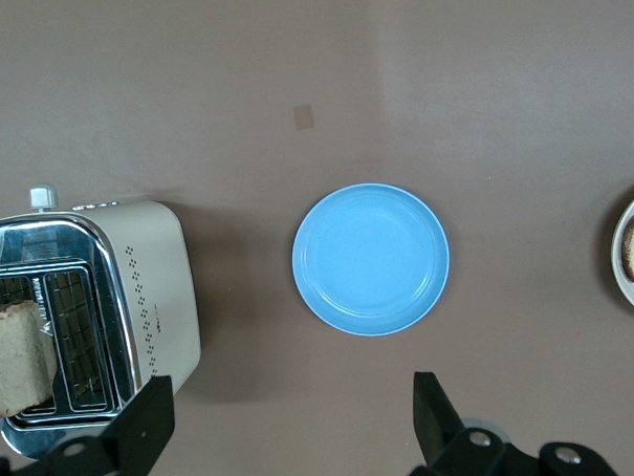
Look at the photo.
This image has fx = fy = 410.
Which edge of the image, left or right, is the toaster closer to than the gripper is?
left
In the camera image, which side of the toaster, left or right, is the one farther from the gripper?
left
